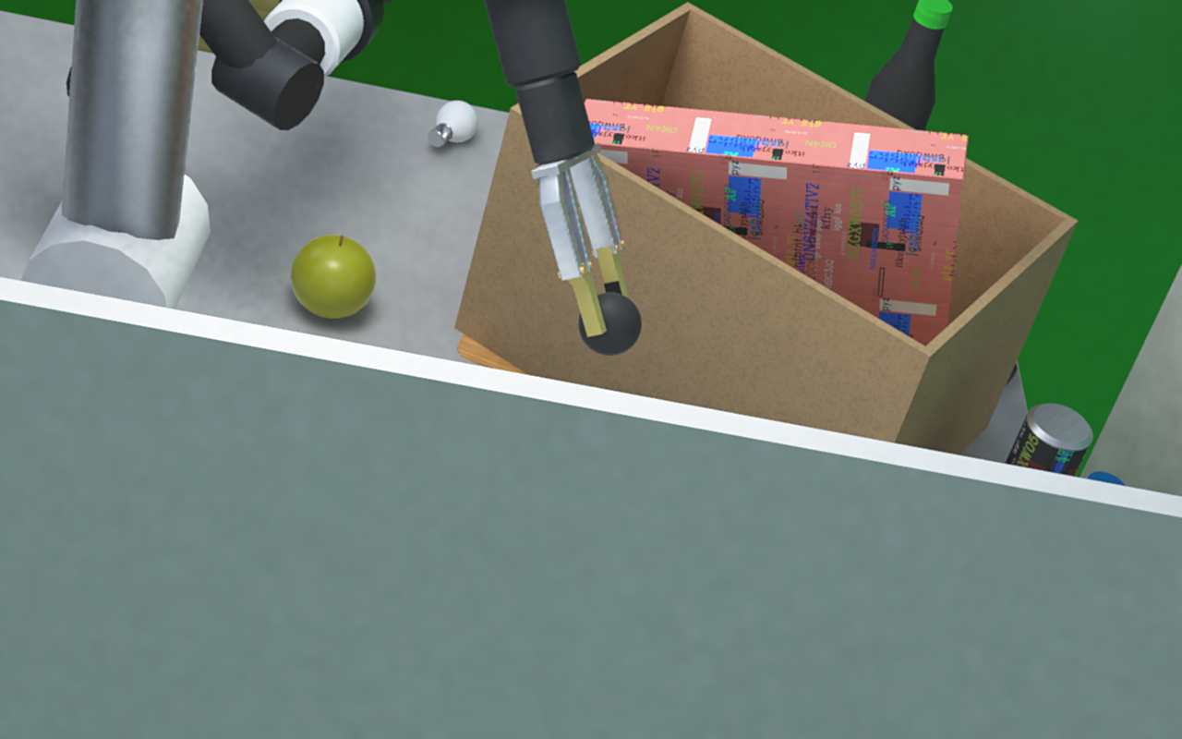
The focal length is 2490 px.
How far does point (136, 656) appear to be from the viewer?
5.303 ft

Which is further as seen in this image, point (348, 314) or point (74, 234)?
point (348, 314)

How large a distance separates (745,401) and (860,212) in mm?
168

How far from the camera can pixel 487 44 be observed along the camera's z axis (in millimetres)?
3757

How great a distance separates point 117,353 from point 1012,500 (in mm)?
547

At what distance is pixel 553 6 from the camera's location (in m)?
1.628

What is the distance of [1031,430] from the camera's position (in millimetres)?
1907

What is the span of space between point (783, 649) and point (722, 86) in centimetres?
65.1

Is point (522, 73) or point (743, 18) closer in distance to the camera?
point (522, 73)

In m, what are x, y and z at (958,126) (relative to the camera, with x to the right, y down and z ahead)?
(0.575, -0.380, 3.897)

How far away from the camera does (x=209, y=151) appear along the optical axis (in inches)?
84.93

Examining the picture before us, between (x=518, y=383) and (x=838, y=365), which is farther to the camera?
(x=838, y=365)

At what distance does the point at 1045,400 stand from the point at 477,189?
1.400 metres

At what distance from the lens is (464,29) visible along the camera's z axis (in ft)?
12.390

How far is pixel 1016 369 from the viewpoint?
2.174 metres

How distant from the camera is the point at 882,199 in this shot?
1883 millimetres

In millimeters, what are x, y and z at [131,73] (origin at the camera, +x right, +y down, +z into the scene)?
(-289, -186, 1569)
